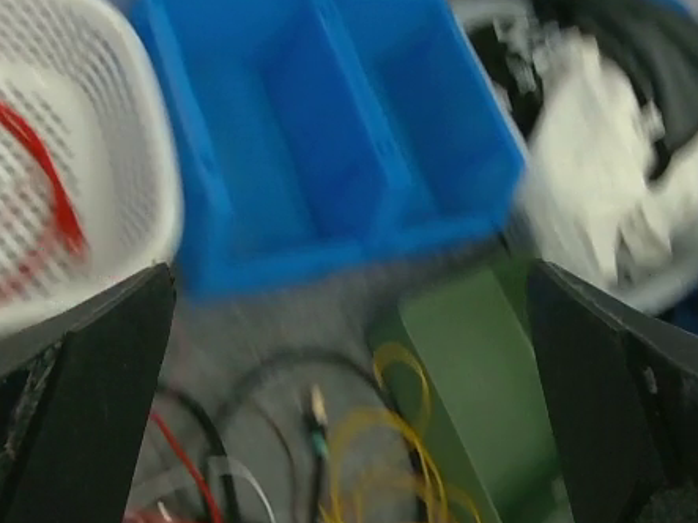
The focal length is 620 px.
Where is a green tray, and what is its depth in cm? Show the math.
Pixel: (489, 437)
Endpoints: (441, 284), (549, 515)
Span in the image = √((549 - 441)² + (515 - 284)²) = 255 px
Physical span ≈ 20.8 cm
Distance = focal length × physical span / span in the image = 620 × 20.8 / 255 = 50.6 cm
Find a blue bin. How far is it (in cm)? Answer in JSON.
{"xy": [344, 140], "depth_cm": 48.1}
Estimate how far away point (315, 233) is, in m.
0.53
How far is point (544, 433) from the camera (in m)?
0.56
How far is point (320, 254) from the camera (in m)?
0.45
